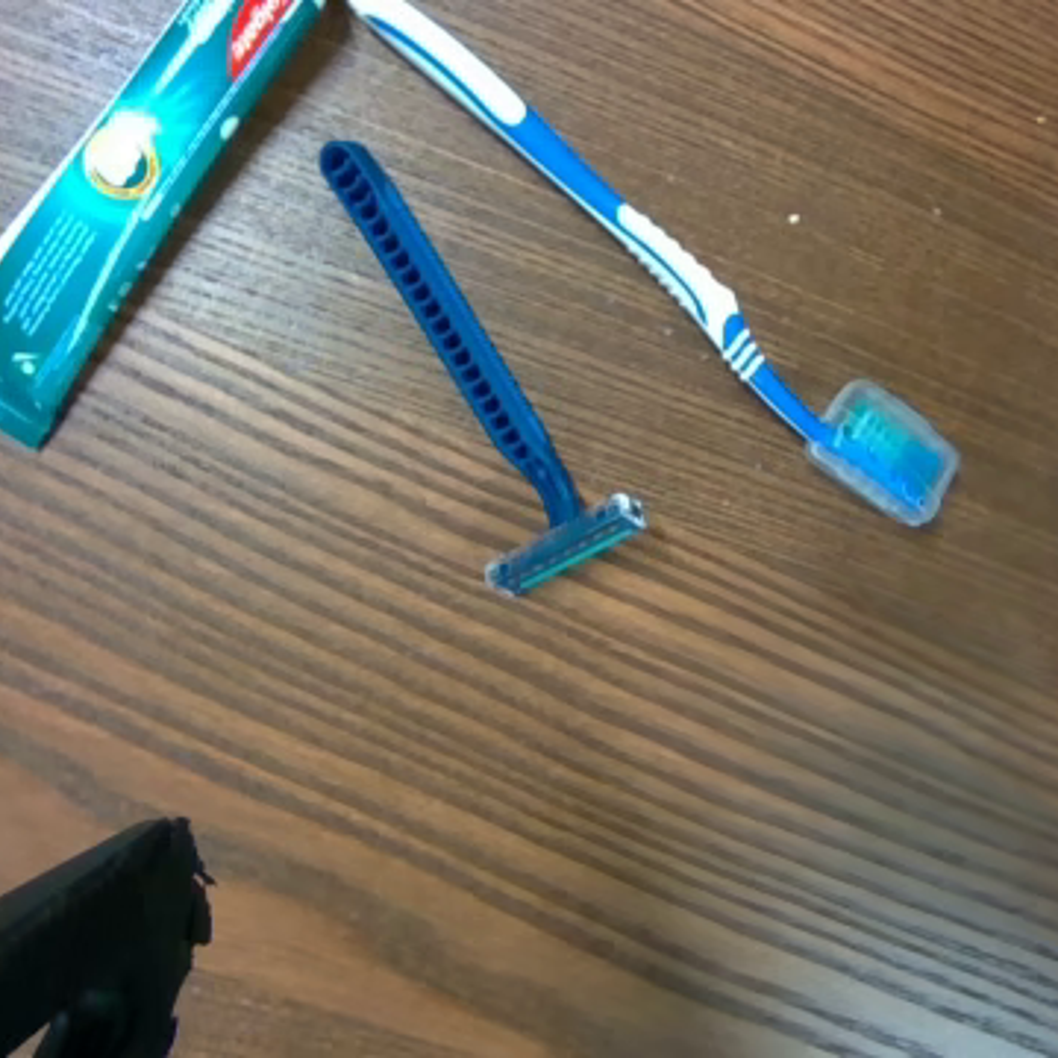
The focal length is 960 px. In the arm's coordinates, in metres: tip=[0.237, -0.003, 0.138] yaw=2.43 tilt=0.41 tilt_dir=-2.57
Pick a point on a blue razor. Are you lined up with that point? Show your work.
Blue razor: pixel (586, 530)
Spot straight below the gripper: (588, 623)
Offset right in the image ≈ -0.001 m
Offset up in the image ≈ 0.026 m
Image right, in the arm's axes = (cos(yaw), sin(yaw)) = (cos(2.43), sin(2.43)) = (-0.757, 0.653)
Image up, in the arm's axes = (-sin(yaw), cos(yaw)) = (-0.653, -0.757)
Move = offset right × image right + offset up × image up = -0.001 × (-0.757, 0.653) + 0.026 × (-0.653, -0.757) = (-0.016, -0.020) m
Goal = tip + move = (0.237, -0.003) + (-0.016, -0.020) = (0.221, -0.023) m
Length of the move = √((-0.016)² + (-0.020)²) = 0.026 m
Lined up (within 0.02 m)? 0.026 ≥ 0.02, so no
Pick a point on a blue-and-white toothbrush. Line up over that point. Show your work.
Blue-and-white toothbrush: pixel (880, 451)
Spot straight below the gripper: (588, 623)
Offset right in the image ≈ 0.073 m
Offset up in the image ≈ 0.046 m
Image right, in the arm's axes = (cos(yaw), sin(yaw)) = (cos(2.43), sin(2.43)) = (-0.757, 0.653)
Image up, in the arm's axes = (-sin(yaw), cos(yaw)) = (-0.653, -0.757)
Move = offset right × image right + offset up × image up = 0.073 × (-0.757, 0.653) + 0.046 × (-0.653, -0.757) = (-0.085, 0.013) m
Goal = tip + move = (0.237, -0.003) + (-0.085, 0.013) = (0.152, 0.010) m
Length of the move = √((-0.085)² + 0.013²) = 0.086 m
Lined up before moving (within 0.02 m)? 0.086 ≥ 0.02, so no
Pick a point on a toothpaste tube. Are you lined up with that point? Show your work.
Toothpaste tube: pixel (4, 339)
Spot straight below the gripper: (588, 623)
Offset right in the image ≈ -0.133 m
Offset up in the image ≈ 0.067 m
Image right, in the arm's axes = (cos(yaw), sin(yaw)) = (cos(2.43), sin(2.43)) = (-0.757, 0.653)
Image up, in the arm's axes = (-sin(yaw), cos(yaw)) = (-0.653, -0.757)
Move = offset right × image right + offset up × image up = -0.133 × (-0.757, 0.653) + 0.067 × (-0.653, -0.757) = (0.057, -0.138) m
Goal = tip + move = (0.237, -0.003) + (0.057, -0.138) = (0.294, -0.141) m
Length of the move = √(0.057² + (-0.138)²) = 0.149 m
Lined up (within 0.02 m)? 0.149 ≥ 0.02, so no
